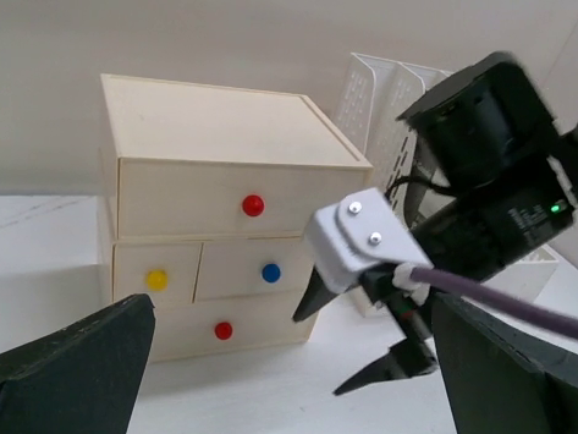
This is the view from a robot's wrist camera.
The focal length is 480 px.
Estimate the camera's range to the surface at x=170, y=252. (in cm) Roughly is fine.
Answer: ~42cm.
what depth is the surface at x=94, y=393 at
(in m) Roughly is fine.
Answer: ~0.11m.
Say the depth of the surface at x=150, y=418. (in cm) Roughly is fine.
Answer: ~44cm.
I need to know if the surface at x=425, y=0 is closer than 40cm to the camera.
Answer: No.
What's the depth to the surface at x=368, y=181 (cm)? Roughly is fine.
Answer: ~46cm.
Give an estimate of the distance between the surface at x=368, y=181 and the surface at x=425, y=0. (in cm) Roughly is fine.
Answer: ~47cm.
